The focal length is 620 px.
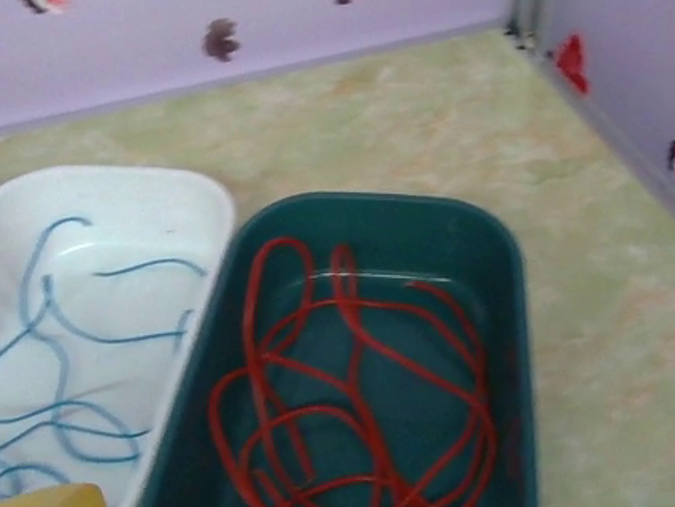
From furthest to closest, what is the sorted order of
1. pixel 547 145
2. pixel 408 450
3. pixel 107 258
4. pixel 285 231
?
pixel 547 145
pixel 107 258
pixel 285 231
pixel 408 450

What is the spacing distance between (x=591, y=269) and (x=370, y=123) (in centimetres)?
22.4

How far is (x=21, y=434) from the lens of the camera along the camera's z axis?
1.151 ft

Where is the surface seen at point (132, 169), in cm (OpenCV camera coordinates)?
(-12.9, -5.3, 40.8)

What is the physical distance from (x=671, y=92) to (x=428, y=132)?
0.671 ft

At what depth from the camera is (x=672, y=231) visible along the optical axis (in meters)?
0.417

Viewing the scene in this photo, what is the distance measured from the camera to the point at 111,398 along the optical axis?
37.1 centimetres

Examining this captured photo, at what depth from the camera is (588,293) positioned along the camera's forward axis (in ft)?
1.276

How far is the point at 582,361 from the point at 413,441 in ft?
0.375

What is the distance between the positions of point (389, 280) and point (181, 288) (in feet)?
0.450

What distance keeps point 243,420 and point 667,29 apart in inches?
17.10

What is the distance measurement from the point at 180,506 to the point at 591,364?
0.238m

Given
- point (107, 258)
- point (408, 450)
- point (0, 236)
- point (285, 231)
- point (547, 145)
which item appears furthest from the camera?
point (547, 145)

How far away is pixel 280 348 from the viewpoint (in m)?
0.372

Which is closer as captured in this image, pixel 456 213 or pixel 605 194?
pixel 456 213

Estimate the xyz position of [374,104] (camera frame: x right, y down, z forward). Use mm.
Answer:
(33, -130, 542)

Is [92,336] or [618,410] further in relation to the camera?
[92,336]

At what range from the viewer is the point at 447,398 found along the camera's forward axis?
0.347 metres

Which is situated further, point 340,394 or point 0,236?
point 0,236

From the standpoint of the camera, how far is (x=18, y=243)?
0.420 meters

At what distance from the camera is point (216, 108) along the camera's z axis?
21.84 inches

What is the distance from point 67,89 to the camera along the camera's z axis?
0.582 meters

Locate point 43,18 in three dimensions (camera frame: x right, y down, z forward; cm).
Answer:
(-23.9, -19.3, 53.6)
